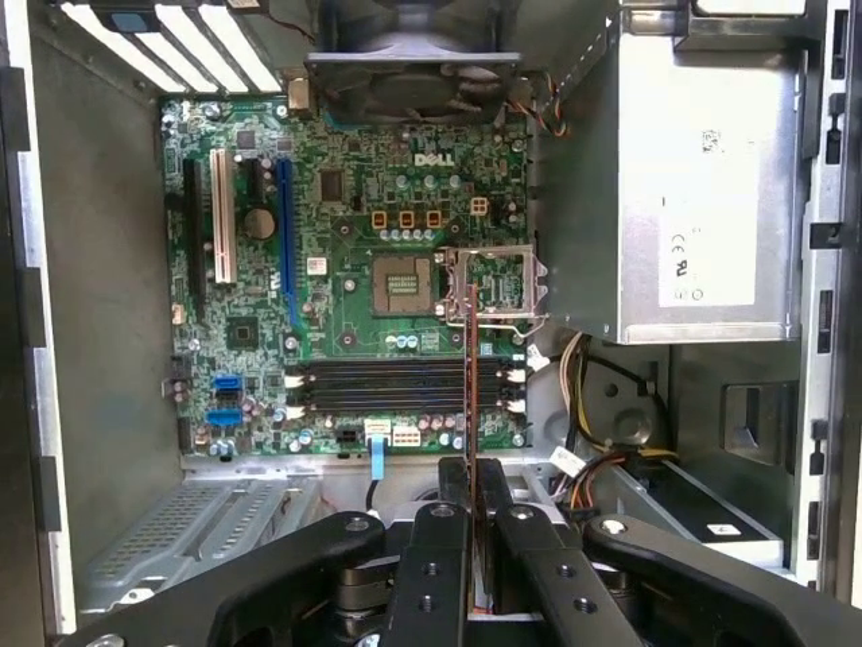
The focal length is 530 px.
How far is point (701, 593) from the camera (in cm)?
8.9
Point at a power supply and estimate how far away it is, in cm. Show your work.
Position in the image: (701, 201)
Endpoints: (671, 38), (671, 341)
Apparent size = 341 - 38 = 303 px
True size ~ 12.7 cm
Distance = focal length * true size / apparent size = 530 * 12.7 / 303 = 22.2 cm
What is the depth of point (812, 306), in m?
0.223
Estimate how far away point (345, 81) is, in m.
0.245
